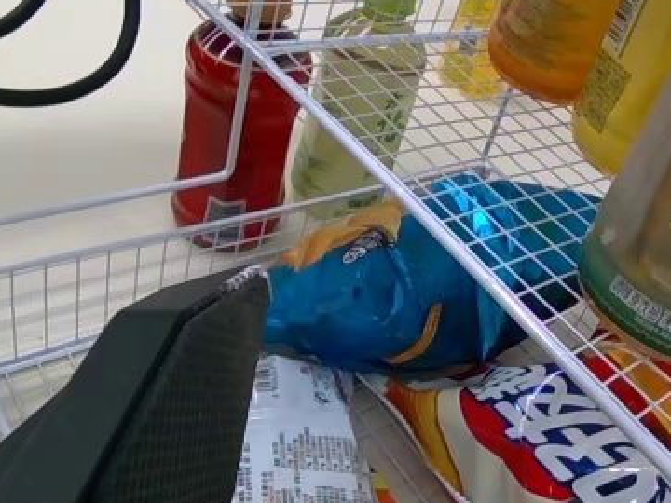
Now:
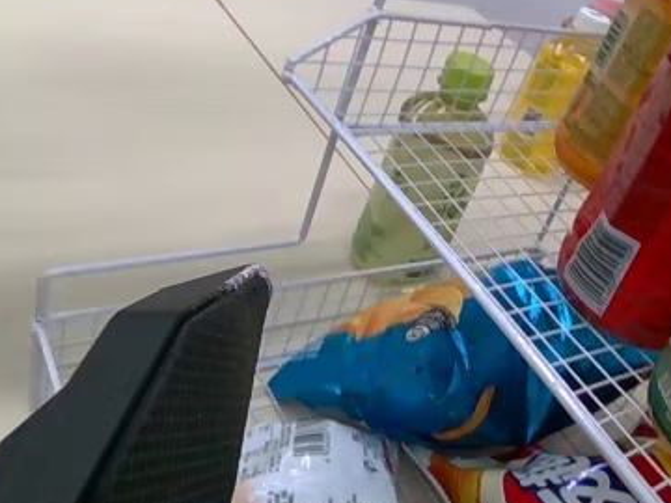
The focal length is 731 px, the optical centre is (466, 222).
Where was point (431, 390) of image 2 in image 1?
[374, 312]
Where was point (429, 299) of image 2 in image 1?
[366, 220]
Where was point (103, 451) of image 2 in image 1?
on the gripper
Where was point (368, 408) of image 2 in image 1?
[316, 341]
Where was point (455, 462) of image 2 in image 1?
[412, 386]
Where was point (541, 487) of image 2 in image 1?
[498, 399]
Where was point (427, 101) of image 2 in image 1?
[353, 20]
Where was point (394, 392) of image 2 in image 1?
[337, 318]
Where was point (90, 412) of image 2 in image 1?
on the gripper
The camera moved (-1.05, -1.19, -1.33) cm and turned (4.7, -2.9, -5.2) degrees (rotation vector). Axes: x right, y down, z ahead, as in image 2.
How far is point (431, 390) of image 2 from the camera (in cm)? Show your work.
Same point in image 1: (374, 312)
Lens distortion: small
With the camera's turn undone = (374, 312) rotated by (-4.7, 2.9, 5.2) degrees = (400, 366)
Parallax in x = 400 - 431 = -31 px
Pixels from centre = 400 - 466 = -66 px
Depth = (focal length * move right - pixels from centre * move ahead) / parallax = (731 * (-1.05) - (-66) * (-1.33)) / (-31) = (-767.55 - 87.78) / (-31) = -855.33 / (-31) = 27.6 cm
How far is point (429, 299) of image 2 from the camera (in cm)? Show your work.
Same point in image 1: (366, 220)
Lens distortion: small
With the camera's turn undone = (366, 220) rotated by (-4.7, 2.9, 5.2) degrees = (401, 272)
Parallax in x = 401 - 429 = -28 px
Pixels from centre = 401 - 466 = -65 px
Depth = (focal length * move right - pixels from centre * move ahead) / parallax = (731 * (-1.05) - (-65) * (-1.33)) / (-28) = (-767.55 - 86.45) / (-28) = -854 / (-28) = 30.5 cm
